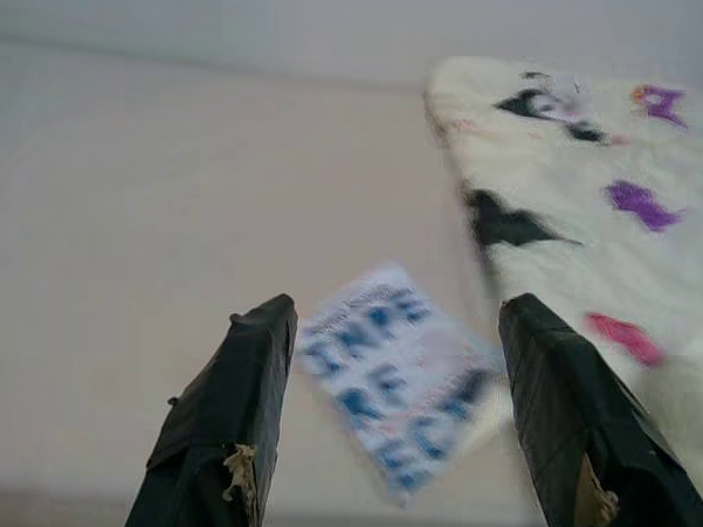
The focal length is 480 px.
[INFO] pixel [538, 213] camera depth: 0.596 meters
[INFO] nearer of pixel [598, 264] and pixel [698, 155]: pixel [598, 264]
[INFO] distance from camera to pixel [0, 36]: 0.954 meters
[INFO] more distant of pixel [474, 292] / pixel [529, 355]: pixel [474, 292]
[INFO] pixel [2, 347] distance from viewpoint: 0.443 meters
